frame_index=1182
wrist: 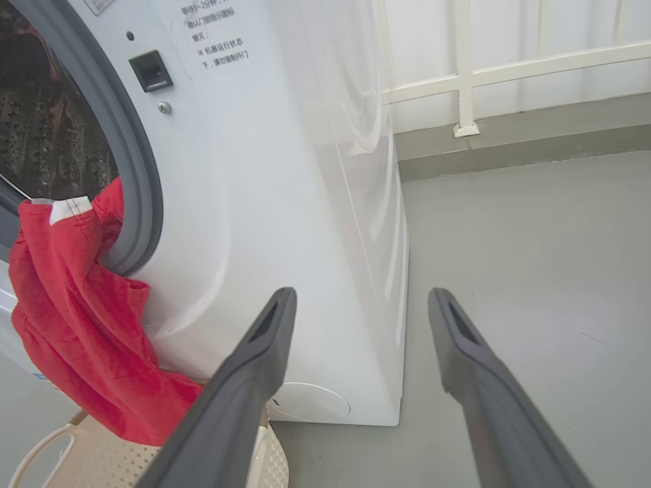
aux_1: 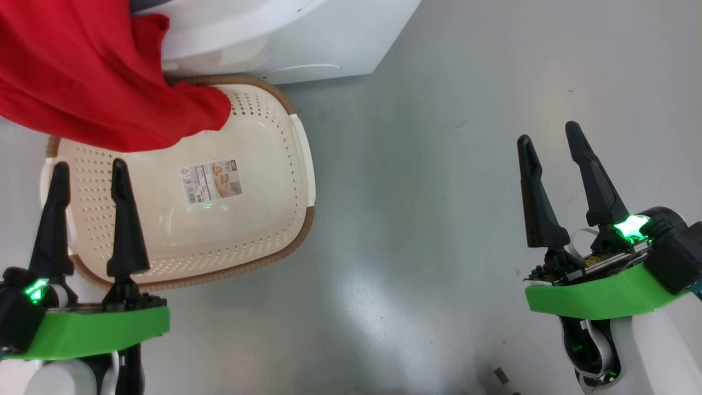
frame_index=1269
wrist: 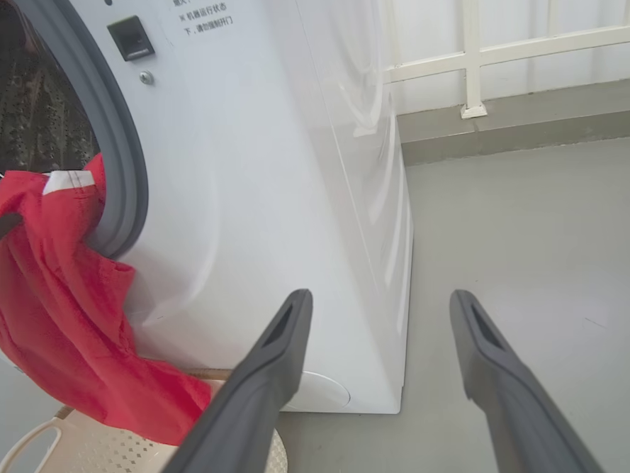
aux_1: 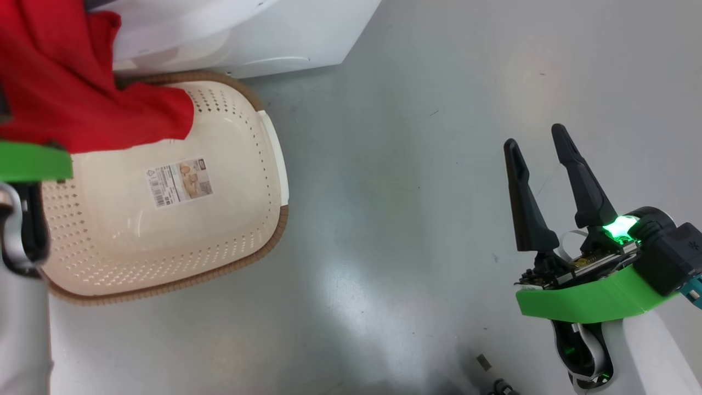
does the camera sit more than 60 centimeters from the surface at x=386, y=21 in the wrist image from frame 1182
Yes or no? Yes.
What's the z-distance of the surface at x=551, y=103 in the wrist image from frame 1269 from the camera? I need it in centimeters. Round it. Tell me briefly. Approximately 89 centimeters.
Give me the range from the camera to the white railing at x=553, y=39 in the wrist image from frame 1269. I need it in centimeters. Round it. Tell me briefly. Looks like 82 centimeters.
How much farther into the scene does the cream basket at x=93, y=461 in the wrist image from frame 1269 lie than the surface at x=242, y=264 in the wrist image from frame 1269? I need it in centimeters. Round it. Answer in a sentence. Depth difference is 15 centimeters.
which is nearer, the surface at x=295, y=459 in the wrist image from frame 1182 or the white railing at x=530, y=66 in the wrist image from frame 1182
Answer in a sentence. The nearer one is the surface at x=295, y=459 in the wrist image from frame 1182.
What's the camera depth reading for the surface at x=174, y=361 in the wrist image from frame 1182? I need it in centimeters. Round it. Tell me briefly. Estimated at 40 centimeters.
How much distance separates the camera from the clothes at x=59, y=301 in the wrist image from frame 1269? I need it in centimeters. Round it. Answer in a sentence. The clothes at x=59, y=301 in the wrist image from frame 1269 sits about 33 centimeters away.
